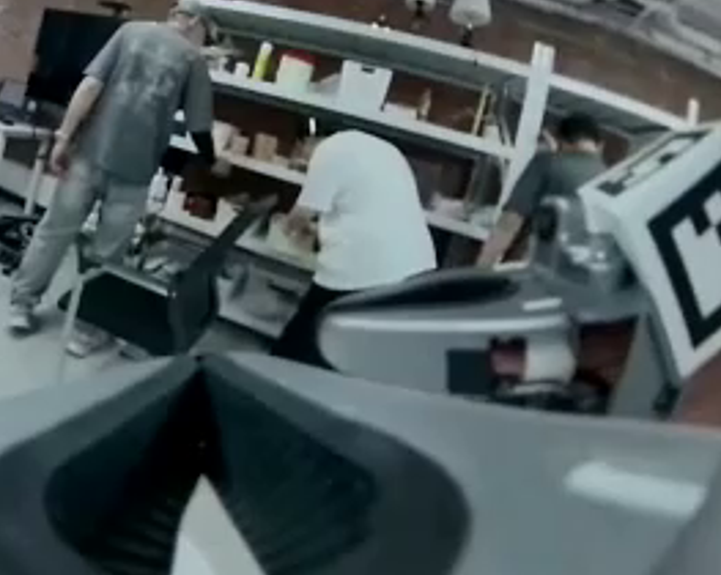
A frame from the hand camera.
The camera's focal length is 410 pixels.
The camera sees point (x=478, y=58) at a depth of 6.2 ft.
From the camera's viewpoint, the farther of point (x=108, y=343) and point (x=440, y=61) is point (x=440, y=61).
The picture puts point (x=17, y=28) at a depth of 6.7 ft.
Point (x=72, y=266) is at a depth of 6.8 ft.
